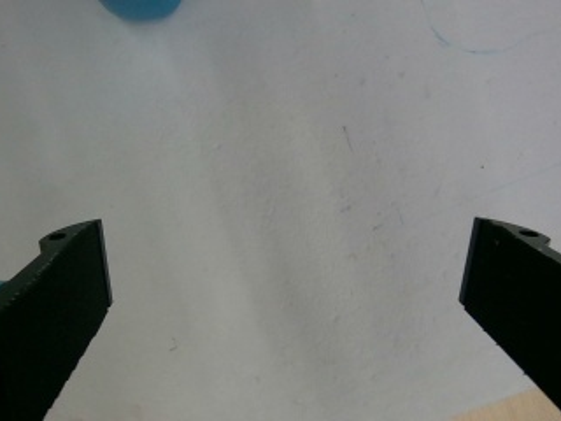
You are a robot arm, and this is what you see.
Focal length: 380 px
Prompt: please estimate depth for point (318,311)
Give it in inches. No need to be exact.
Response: Close to 9 inches.

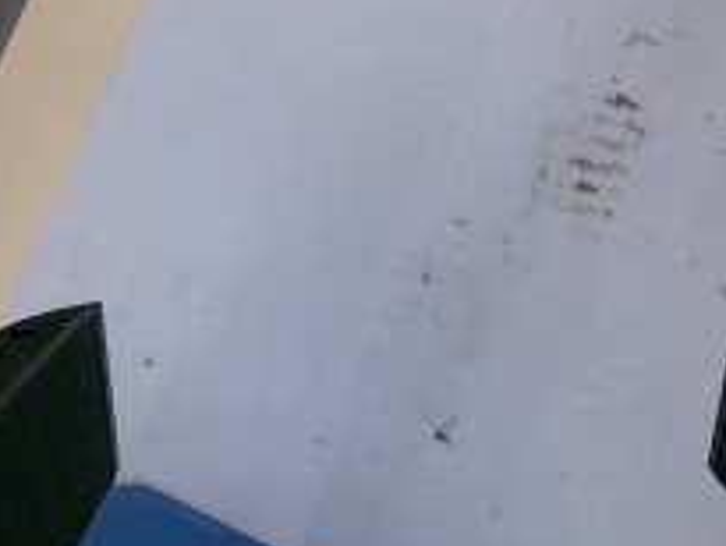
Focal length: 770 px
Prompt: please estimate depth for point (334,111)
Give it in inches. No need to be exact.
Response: Close to 16 inches.

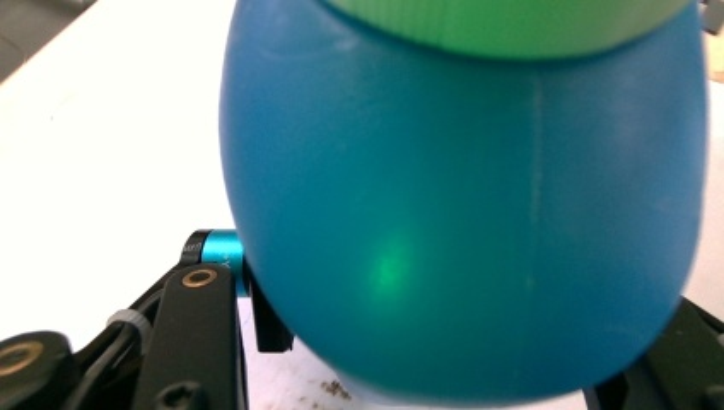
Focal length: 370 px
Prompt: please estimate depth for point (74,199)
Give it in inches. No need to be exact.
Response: Close to 9 inches.

